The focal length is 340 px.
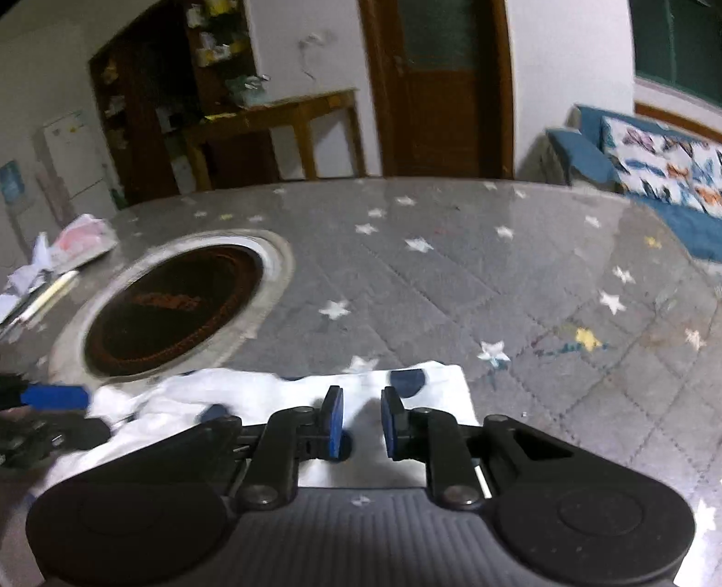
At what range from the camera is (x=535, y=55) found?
1.407 m

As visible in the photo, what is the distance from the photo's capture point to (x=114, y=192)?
9.629ft

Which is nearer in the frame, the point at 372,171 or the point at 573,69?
the point at 573,69

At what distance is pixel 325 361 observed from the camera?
0.759ft

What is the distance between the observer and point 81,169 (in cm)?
234.4

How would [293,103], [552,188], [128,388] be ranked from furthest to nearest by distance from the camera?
[293,103], [552,188], [128,388]

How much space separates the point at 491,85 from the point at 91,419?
2.380m

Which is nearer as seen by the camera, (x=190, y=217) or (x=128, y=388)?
(x=128, y=388)

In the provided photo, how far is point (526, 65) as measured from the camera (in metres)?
1.470

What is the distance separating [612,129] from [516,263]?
5.854ft

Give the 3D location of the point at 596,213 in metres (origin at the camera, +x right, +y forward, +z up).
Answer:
(0.315, 0.374, 0.112)

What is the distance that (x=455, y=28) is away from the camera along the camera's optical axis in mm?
1652

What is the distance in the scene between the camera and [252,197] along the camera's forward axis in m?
0.566

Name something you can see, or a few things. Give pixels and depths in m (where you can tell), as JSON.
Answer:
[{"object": "garment", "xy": [250, 398], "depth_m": 0.147}, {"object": "pink tissue pack", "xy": [82, 237], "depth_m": 0.442}, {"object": "pen", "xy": [47, 297]}]

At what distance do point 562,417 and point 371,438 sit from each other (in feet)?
0.387

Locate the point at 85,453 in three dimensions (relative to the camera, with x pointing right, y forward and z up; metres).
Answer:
(-0.156, 0.130, -0.087)

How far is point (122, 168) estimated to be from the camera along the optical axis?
306.2cm

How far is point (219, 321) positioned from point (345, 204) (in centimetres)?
25.2
